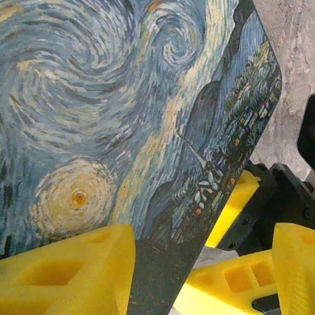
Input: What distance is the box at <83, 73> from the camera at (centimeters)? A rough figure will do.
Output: 9 centimetres.
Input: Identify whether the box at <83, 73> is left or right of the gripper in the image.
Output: Left.
